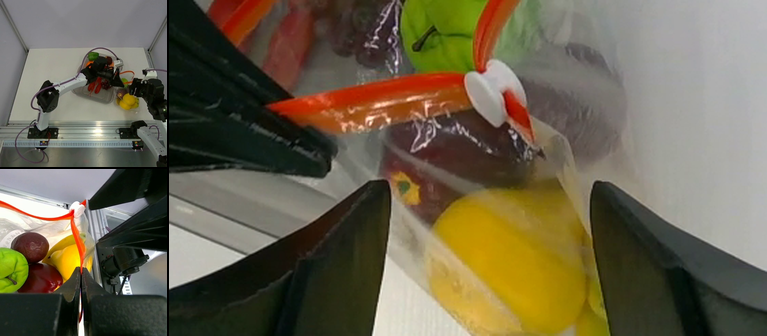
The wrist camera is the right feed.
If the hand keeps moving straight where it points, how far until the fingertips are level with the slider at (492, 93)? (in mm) About 23mm.
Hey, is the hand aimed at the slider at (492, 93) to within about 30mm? yes
